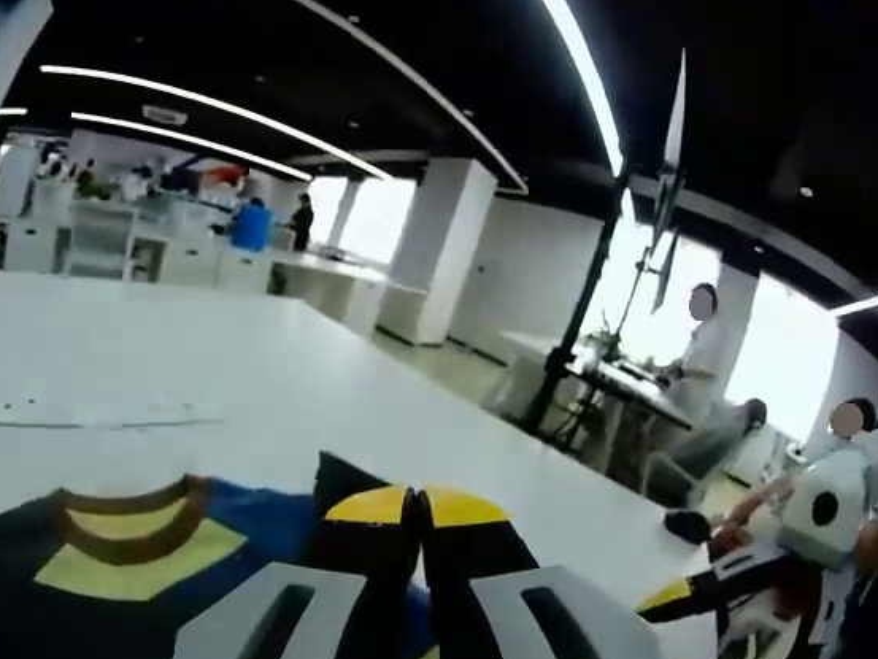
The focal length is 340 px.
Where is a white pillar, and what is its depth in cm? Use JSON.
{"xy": [453, 200], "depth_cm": 407.2}
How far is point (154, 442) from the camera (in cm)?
23.0
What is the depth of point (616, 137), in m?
2.031
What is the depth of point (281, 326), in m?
0.709
